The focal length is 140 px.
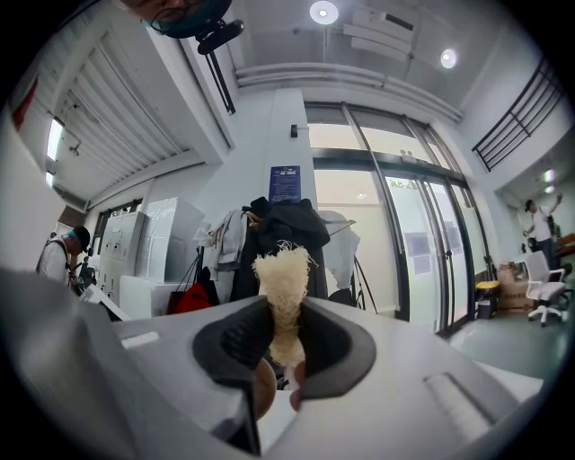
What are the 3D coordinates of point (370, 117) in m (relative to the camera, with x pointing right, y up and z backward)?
(1.826, 2.516, -2.221)

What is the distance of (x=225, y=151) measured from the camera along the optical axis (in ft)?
4.959

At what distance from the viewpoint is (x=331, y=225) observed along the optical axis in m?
0.824

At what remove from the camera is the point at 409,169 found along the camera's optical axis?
5.451 ft

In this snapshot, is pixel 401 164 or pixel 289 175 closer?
pixel 289 175

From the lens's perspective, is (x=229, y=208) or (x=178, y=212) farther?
(x=229, y=208)

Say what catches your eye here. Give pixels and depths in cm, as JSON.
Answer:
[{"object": "blue notice", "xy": [285, 182], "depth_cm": 128.9}]

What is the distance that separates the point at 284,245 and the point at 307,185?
84.1cm

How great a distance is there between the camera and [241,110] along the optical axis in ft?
6.197

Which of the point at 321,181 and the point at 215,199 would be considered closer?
the point at 215,199

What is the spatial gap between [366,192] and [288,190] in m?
1.136

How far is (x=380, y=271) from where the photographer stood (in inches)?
51.54

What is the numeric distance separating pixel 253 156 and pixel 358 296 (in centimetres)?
169.8

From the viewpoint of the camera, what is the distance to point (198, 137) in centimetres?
107.7

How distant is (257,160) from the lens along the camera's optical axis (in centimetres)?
142.9

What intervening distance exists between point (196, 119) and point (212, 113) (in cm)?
32.7

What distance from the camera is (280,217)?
2.188ft

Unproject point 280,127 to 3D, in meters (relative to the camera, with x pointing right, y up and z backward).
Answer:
(-0.115, 1.422, -1.610)
